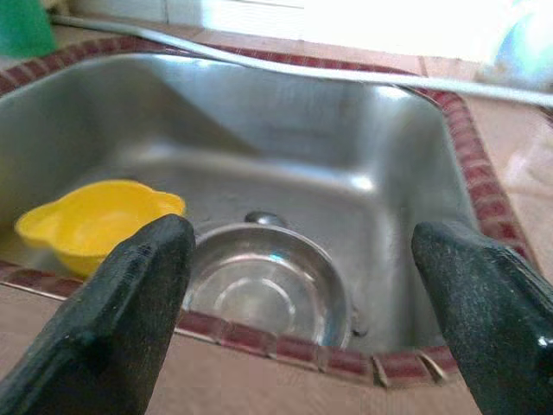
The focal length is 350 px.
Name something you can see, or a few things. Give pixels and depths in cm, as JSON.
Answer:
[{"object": "steel bowl", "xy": [263, 293], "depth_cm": 33.4}]

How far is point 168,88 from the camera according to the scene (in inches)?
17.18

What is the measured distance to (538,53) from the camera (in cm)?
31.1

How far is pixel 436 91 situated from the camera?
34.8cm

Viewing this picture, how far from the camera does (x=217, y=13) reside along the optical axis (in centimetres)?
45.6

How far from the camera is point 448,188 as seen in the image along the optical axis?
0.271 meters

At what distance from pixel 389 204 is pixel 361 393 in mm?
312

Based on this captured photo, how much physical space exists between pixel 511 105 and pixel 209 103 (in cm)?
32.9

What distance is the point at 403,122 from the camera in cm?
36.9

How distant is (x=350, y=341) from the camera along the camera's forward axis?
0.311 meters

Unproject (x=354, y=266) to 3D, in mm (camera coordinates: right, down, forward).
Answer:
(85, 68, 377)

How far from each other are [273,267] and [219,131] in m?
0.209

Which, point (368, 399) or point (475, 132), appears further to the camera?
point (475, 132)

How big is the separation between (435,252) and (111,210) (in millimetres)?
359

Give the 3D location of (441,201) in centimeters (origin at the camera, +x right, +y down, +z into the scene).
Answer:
(13.3, -0.1, 27.8)

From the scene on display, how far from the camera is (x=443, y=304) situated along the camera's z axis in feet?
0.283

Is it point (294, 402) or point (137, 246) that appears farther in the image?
point (294, 402)

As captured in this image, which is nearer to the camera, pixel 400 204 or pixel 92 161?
pixel 400 204
